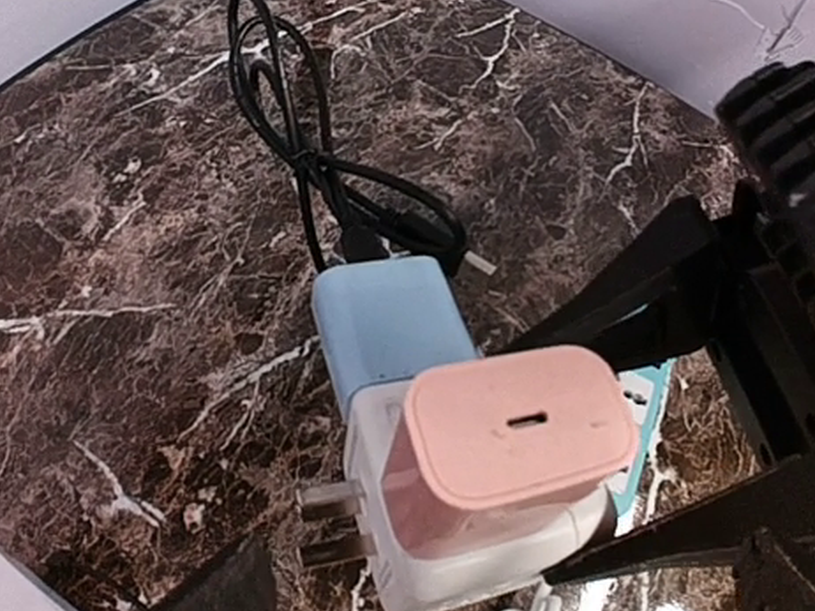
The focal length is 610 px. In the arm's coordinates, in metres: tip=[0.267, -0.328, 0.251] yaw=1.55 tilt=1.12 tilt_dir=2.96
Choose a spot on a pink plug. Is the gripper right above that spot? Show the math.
Pink plug: pixel (505, 438)
Spot straight below the gripper: (458, 597)
Gap right in the picture ≈ -0.003 m
Gap up in the picture ≈ 0.022 m
Picture right, in the arm's axes = (cos(yaw), sin(yaw)) = (cos(1.55), sin(1.55)) = (0.021, 1.000)
Picture up, in the arm's axes = (-sin(yaw), cos(yaw)) = (-1.000, 0.021)
Move = gap right × picture right + gap up × picture up = -0.003 × (0.021, 1.000) + 0.022 × (-1.000, 0.021) = (-0.022, -0.003) m
Goal = tip + move = (0.267, -0.328) + (-0.022, -0.003) = (0.245, -0.331) m
Distance to move = √((-0.022)² + (-0.003)²) = 0.022 m
Lined up (within 0.02 m)? 0.022 ≥ 0.02, so no
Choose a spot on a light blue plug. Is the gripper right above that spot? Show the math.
Light blue plug: pixel (387, 315)
Spot straight below the gripper: (458, 597)
Gap right in the picture ≈ -0.022 m
Gap up in the picture ≈ 0.078 m
Picture right, in the arm's axes = (cos(yaw), sin(yaw)) = (cos(1.55), sin(1.55)) = (0.021, 1.000)
Picture up, in the arm's axes = (-sin(yaw), cos(yaw)) = (-1.000, 0.021)
Move = gap right × picture right + gap up × picture up = -0.022 × (0.021, 1.000) + 0.078 × (-1.000, 0.021) = (-0.078, -0.020) m
Goal = tip + move = (0.267, -0.328) + (-0.078, -0.020) = (0.189, -0.348) m
Distance to move = √((-0.078)² + (-0.020)²) = 0.081 m
Lined up (within 0.02 m)? 0.081 ≥ 0.02, so no
